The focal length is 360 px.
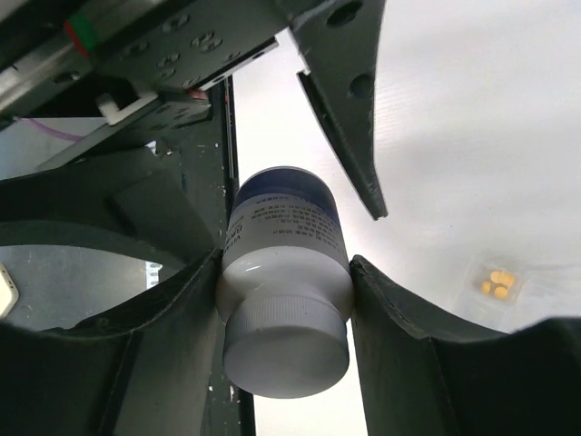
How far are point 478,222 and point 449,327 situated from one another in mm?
274

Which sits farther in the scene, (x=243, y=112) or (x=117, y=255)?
(x=117, y=255)

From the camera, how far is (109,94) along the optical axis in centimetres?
11.8

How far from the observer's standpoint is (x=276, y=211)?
0.436 feet

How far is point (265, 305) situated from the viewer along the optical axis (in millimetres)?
102

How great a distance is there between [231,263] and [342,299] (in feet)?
0.127

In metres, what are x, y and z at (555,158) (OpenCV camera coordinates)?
(0.219, -0.049, 0.293)

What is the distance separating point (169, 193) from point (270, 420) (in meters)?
0.311

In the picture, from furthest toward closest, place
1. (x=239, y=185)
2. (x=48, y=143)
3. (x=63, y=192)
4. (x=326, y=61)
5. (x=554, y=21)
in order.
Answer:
(x=48, y=143) > (x=239, y=185) > (x=554, y=21) > (x=63, y=192) > (x=326, y=61)

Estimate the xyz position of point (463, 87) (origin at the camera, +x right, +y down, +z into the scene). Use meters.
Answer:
(0.158, -0.119, 0.324)

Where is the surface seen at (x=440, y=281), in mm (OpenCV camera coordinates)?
(135, 57, 321)

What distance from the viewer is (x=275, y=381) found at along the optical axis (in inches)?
4.34

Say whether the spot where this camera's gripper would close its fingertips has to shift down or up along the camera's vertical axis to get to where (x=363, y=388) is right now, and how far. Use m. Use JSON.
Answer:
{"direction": "down", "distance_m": 0.038}

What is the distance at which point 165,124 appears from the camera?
5.81 inches

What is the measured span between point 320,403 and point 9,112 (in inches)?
14.11

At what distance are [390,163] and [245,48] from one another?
26.6cm

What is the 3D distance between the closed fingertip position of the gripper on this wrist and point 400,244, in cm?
21.5

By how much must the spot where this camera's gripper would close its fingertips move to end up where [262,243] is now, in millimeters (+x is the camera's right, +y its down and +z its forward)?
(-7, -9, -31)

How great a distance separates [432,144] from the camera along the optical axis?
1.085 feet

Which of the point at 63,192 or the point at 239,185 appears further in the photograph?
the point at 239,185

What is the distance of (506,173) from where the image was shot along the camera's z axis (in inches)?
12.03

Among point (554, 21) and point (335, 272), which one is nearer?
point (335, 272)

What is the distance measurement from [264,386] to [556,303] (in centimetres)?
28.4

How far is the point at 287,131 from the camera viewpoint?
0.391 metres

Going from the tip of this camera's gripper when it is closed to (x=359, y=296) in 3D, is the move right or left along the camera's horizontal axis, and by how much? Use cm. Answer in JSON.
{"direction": "right", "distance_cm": 2.6}

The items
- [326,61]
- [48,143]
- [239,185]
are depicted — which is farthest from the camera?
[48,143]

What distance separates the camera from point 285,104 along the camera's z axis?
1.294 feet
